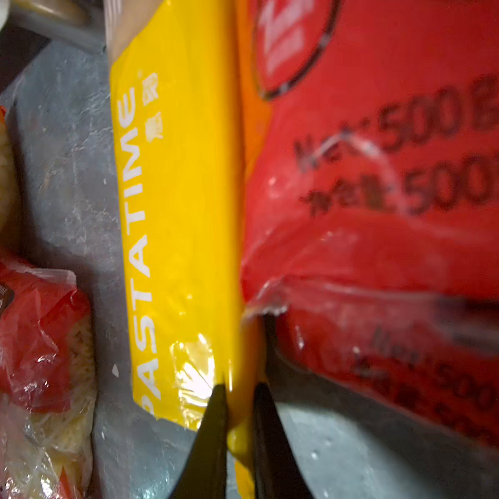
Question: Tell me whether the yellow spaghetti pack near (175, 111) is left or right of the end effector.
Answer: Left.

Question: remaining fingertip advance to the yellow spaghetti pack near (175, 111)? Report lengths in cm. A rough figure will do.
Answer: Around 4cm.

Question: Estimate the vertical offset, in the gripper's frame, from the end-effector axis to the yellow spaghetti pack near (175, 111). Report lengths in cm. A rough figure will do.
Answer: 8cm up.

